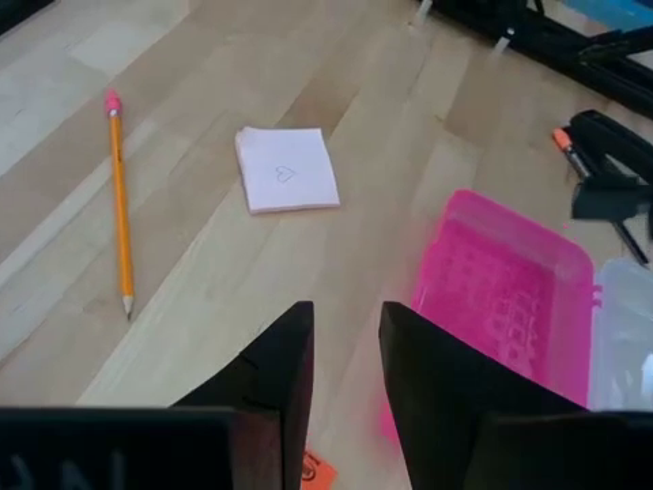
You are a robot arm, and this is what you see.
> i need the depth for the orange pencil at pixel x=119, y=204
Use inches. Roughly is fine. Tell me briefly.
Roughly 13 inches from the viewpoint.
> Is the pointing axis of your fingers within 2 inches of the orange pencil at pixel x=119, y=204? (Y/N)
N.
